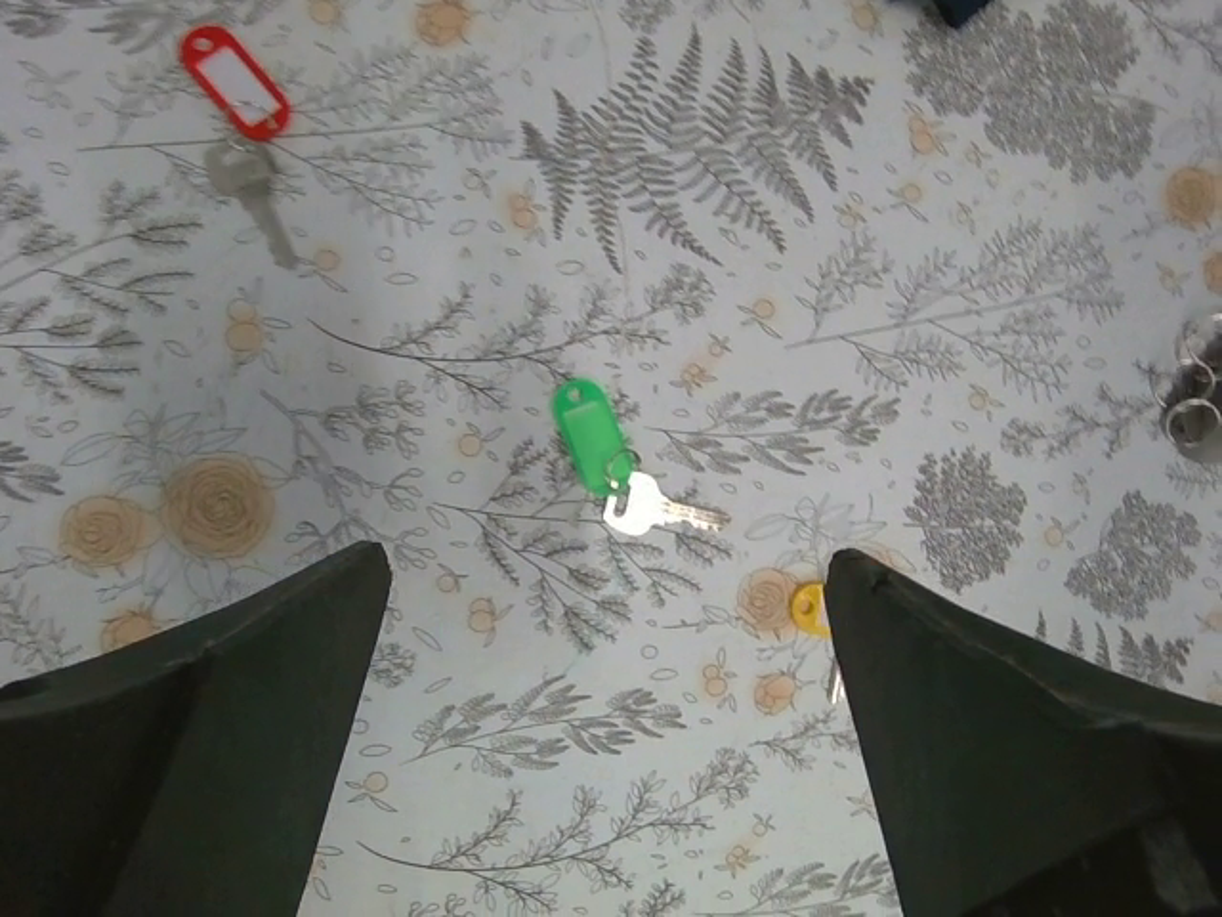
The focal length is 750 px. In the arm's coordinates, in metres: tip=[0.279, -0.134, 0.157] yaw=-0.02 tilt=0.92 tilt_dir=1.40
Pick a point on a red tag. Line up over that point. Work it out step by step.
Red tag: at (218, 62)
Where the gripper would land: (533, 527)
Gap right in the picture ≈ -0.121 m
Gap up in the picture ≈ 0.176 m
Picture right, in the arm's axes = (cos(yaw), sin(yaw)) = (cos(-0.02), sin(-0.02)) = (1.000, -0.020)
Picture up, in the arm's axes = (-sin(yaw), cos(yaw)) = (0.020, 1.000)
Move = gap right × picture right + gap up × picture up = -0.121 × (1.000, -0.020) + 0.176 × (0.020, 1.000) = (-0.117, 0.178) m
Goal = tip + move = (0.279, -0.134) + (-0.117, 0.178) = (0.162, 0.044) m
Length of the move = √((-0.117)² + 0.178²) = 0.213 m
Lined up to begin with (within 0.02 m)? 0.213 ≥ 0.02, so no
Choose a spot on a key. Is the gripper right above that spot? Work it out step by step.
Key: at (642, 511)
Where the gripper would land: (533, 527)
Gap right in the picture ≈ 0.044 m
Gap up in the picture ≈ 0.006 m
Picture right, in the arm's axes = (cos(yaw), sin(yaw)) = (cos(-0.02), sin(-0.02)) = (1.000, -0.020)
Picture up, in the arm's axes = (-sin(yaw), cos(yaw)) = (0.020, 1.000)
Move = gap right × picture right + gap up × picture up = 0.044 × (1.000, -0.020) + 0.006 × (0.020, 1.000) = (0.044, 0.005) m
Goal = tip + move = (0.279, -0.134) + (0.044, 0.005) = (0.323, -0.129) m
Length of the move = √(0.044² + 0.005²) = 0.044 m
Lined up (within 0.02 m)? 0.044 ≥ 0.02, so no
